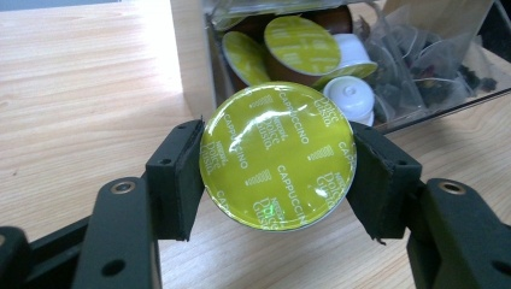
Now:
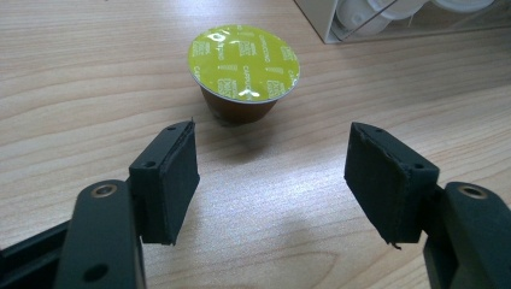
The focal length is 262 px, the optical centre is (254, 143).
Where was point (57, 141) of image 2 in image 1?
out of view
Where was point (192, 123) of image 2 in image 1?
on the gripper
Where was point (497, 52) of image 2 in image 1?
hidden
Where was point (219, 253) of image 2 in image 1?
out of view
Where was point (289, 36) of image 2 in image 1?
hidden
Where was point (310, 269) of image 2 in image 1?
out of view
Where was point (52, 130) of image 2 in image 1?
out of view
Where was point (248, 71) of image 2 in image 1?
moved
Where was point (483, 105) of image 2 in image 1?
hidden
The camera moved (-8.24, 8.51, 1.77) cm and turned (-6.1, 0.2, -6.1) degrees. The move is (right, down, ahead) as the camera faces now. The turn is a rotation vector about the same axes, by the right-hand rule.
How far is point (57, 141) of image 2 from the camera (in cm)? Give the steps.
Match in image 1: out of view, so can't triangulate
Estimated depth ≈ 12.4 cm
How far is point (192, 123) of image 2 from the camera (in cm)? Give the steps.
Match in image 1: it moves with the camera, so can't triangulate
Estimated depth ≈ 10.0 cm
